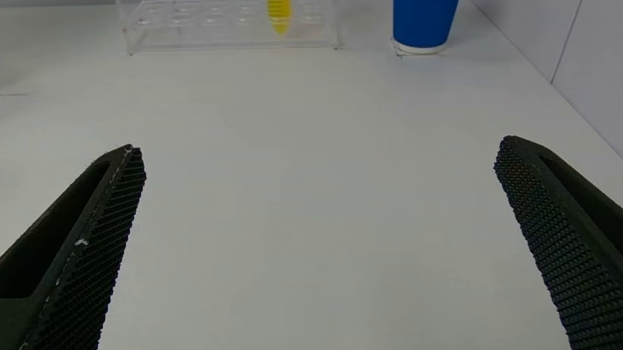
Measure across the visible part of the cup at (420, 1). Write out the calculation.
Physical span ≈ 6.3 cm
Edge pixels: (393, 1), (457, 1)
Span in pixels = 457 − 393 = 64 px
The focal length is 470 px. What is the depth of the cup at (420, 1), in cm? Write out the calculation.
Depth = focal length × physical span / span in pixels = 470 × 6.3 / 64 = 46.3 cm
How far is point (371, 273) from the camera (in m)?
0.267
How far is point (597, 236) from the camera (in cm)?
8.4
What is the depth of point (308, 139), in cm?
37.7
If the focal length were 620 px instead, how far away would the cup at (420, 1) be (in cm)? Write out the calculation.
Depth = focal length × physical span / span in pixels = 620 × 6.3 / 64 = 61.0 cm
